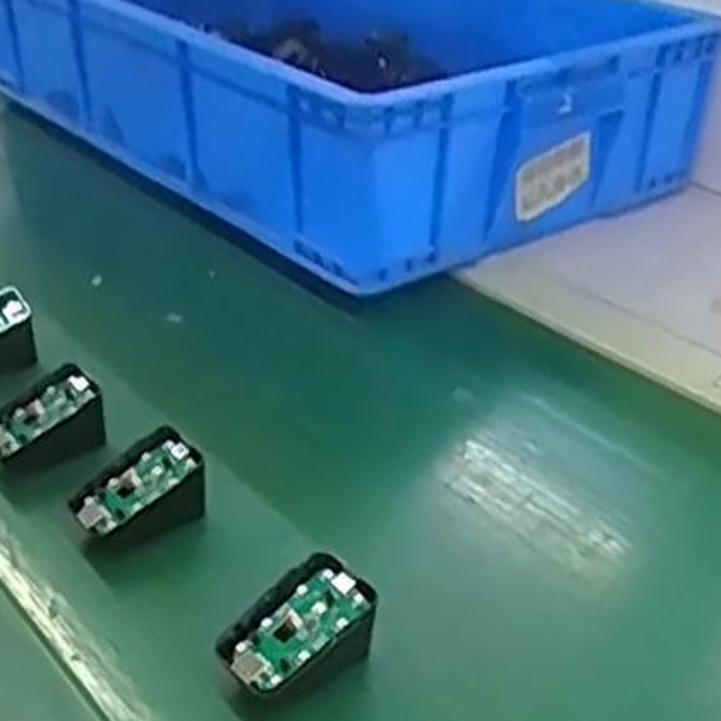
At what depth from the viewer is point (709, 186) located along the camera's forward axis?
97.6 cm

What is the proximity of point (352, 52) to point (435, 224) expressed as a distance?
0.391 metres

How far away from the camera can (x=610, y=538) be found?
56.9 centimetres

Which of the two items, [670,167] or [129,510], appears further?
[670,167]

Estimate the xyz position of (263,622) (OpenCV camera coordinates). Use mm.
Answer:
(-43, 116, 484)

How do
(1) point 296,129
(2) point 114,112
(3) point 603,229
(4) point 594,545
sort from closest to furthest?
(4) point 594,545
(1) point 296,129
(3) point 603,229
(2) point 114,112

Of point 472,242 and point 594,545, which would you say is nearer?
point 594,545

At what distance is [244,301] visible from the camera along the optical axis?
0.753 metres

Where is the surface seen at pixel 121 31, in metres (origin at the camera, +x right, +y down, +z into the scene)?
(-0.203, -0.278, 0.944)

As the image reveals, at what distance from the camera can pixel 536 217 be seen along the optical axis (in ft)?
2.857

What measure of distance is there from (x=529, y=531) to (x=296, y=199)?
32.7cm

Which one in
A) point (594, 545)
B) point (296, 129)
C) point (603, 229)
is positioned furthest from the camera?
point (603, 229)

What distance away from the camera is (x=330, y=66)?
1.119m

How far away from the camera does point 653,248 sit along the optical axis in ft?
2.875

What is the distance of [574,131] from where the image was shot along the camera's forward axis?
2.798 feet

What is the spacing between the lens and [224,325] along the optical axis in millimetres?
738

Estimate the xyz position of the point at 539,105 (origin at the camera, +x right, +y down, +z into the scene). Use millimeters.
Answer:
(128, -182, 797)

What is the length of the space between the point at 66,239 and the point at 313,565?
42.9 cm

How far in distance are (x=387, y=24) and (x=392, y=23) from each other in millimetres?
22

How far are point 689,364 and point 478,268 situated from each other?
0.623ft

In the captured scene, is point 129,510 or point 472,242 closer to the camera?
point 129,510

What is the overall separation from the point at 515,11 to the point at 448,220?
293mm

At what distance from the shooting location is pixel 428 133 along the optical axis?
748mm
